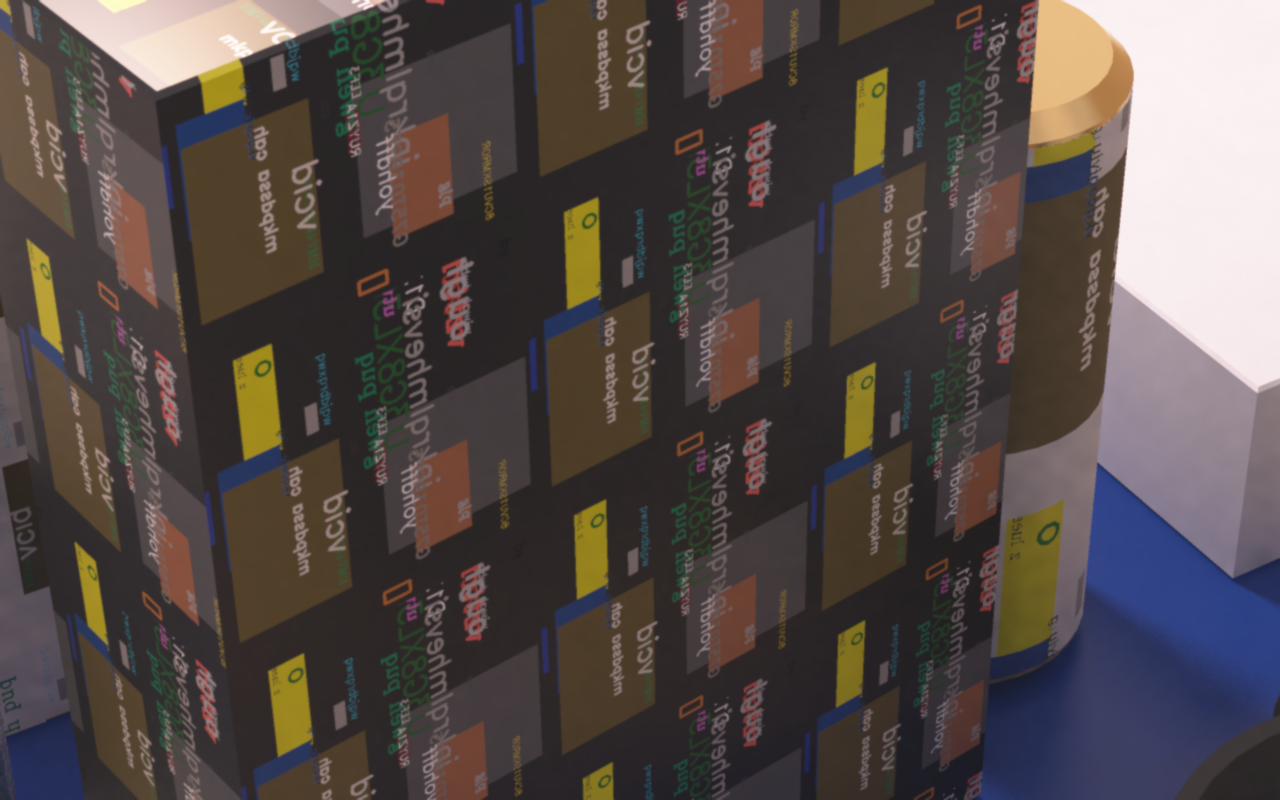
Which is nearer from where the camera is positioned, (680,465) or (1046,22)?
(680,465)

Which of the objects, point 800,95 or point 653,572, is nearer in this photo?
point 800,95

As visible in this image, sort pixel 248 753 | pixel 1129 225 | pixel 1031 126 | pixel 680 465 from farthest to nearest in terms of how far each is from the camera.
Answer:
pixel 1129 225 > pixel 1031 126 > pixel 680 465 > pixel 248 753

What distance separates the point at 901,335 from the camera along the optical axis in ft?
1.684

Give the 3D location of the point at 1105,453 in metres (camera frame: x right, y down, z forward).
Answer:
(0.100, 0.012, 0.676)

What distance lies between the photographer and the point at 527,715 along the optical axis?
0.498 meters

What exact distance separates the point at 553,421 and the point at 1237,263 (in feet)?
0.765

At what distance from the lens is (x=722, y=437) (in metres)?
0.496

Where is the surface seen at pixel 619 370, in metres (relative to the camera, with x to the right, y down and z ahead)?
(-0.003, -0.004, 0.472)

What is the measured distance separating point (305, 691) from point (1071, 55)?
190mm

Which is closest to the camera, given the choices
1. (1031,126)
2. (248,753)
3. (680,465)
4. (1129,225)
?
(248,753)

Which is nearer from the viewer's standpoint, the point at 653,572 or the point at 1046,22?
the point at 653,572

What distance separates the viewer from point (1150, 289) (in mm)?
647

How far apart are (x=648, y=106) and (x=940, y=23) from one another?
2.28 inches

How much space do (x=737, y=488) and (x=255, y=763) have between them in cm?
9.3

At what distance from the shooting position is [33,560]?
0.596 metres

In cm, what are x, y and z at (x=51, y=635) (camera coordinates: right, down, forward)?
(-11.4, 4.6, 60.8)

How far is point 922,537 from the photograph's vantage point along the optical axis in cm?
54.5

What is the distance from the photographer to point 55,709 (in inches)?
24.35

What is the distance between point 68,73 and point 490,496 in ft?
0.317

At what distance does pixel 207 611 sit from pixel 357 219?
0.208ft

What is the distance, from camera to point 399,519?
457 millimetres

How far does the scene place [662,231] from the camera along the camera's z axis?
1.520 feet
